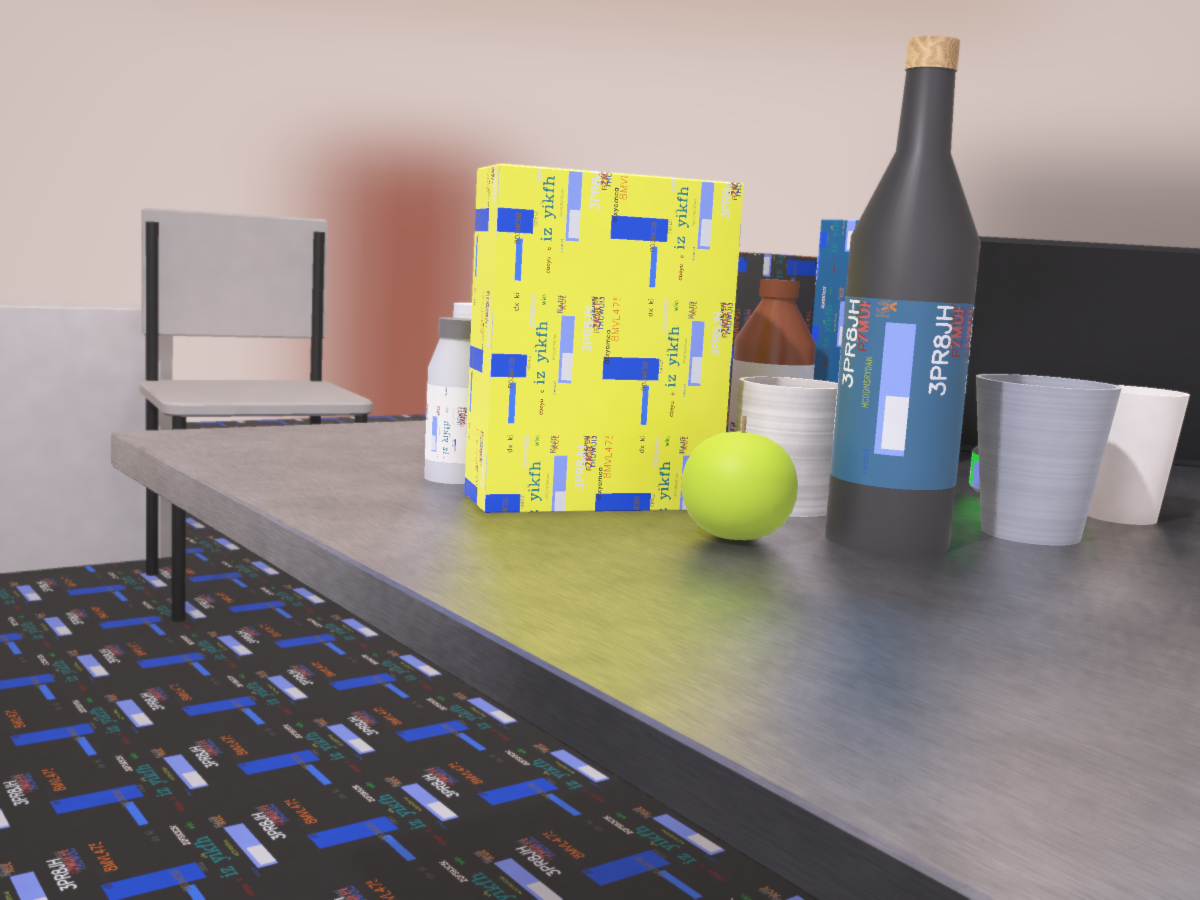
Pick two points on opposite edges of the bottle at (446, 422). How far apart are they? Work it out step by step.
Real size: about 11.7 cm
Edges: (444, 482), (450, 317)
Size in pixels = sqrt((450 - 444)^2 + (482 - 317)^2) = 165 px
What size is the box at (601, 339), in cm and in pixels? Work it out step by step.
Real size: about 21.6 cm
Edges: (593, 510), (610, 173)
Size in pixels = sqrt((610 - 593)^2 + (510 - 173)^2) = 337 px
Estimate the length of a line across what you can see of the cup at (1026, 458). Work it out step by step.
Real size: about 7.3 cm
Edges: (979, 455), (1100, 465)
Size in pixels = sqrt((1100 - 979)^2 + (465 - 455)^2) = 121 px
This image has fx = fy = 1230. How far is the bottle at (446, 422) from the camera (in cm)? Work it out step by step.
Distance = focal length * real size / size in pixels = 1230 * 11.7 / 165 = 87.2 cm
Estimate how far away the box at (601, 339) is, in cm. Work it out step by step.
Distance = focal length * real size / size in pixels = 1230 * 21.6 / 337 = 78.8 cm
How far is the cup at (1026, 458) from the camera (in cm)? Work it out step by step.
Distance = focal length * real size / size in pixels = 1230 * 7.3 / 121 = 74.2 cm
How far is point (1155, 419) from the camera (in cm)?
84.8
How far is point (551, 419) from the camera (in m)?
0.787
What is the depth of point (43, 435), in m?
2.836
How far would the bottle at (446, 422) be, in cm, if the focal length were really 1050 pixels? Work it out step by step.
Distance = focal length * real size / size in pixels = 1050 * 11.7 / 165 = 74.5 cm
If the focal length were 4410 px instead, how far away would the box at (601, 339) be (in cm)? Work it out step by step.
Distance = focal length * real size / size in pixels = 4410 * 21.6 / 337 = 282.7 cm
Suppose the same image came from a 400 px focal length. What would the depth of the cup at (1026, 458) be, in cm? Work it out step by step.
Distance = focal length * real size / size in pixels = 400 * 7.3 / 121 = 24.1 cm
